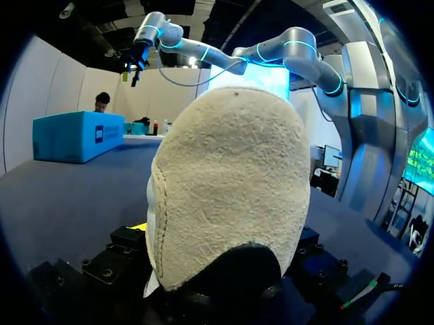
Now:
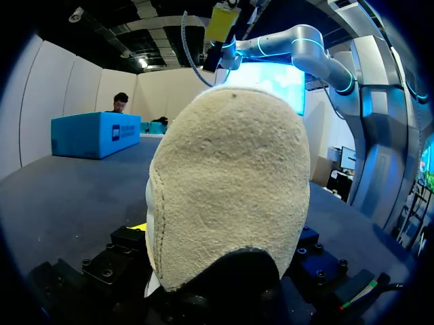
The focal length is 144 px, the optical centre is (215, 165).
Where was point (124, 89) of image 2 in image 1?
[106, 88]
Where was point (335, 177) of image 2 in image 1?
[318, 174]
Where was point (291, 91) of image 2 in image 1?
[275, 92]
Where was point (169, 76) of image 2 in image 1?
[151, 76]
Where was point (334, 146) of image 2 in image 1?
[317, 145]
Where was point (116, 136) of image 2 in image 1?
[100, 138]
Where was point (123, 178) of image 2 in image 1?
[110, 184]
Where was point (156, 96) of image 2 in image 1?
[139, 96]
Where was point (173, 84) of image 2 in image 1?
[155, 84]
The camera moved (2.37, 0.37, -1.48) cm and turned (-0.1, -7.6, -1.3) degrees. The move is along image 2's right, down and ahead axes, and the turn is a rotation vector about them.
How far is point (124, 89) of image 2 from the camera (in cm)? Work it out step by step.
Match in image 1: (106, 88)
Lens distortion: too large to triangulate
Estimated depth ≈ 203.5 cm
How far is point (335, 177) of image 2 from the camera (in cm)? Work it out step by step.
Match in image 1: (318, 174)
Lens distortion: too large to triangulate
Estimated depth ≈ 175.9 cm
